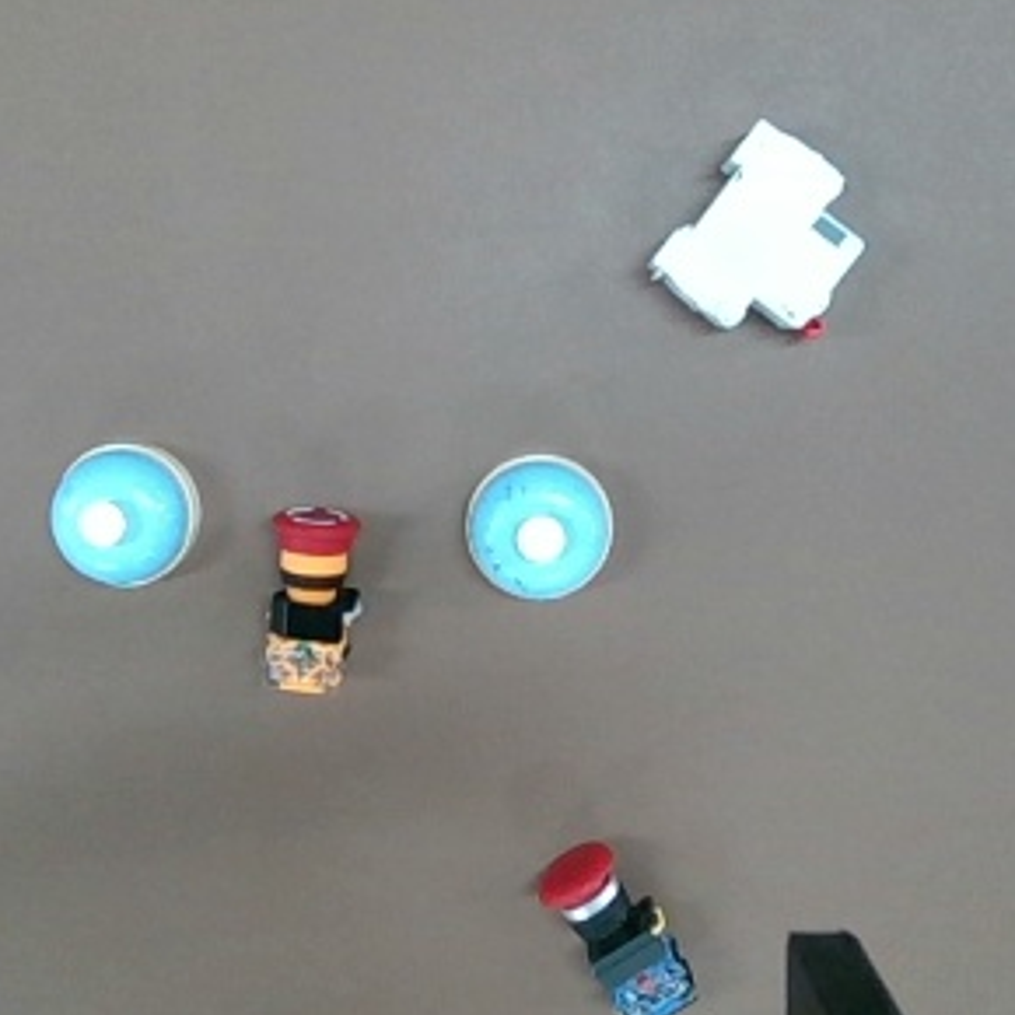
the white blocky breaker width estimate	6.3 cm
the small red-capped button depth from viewpoint	58.6 cm
viewer distance to the white blocky breaker	55.4 cm
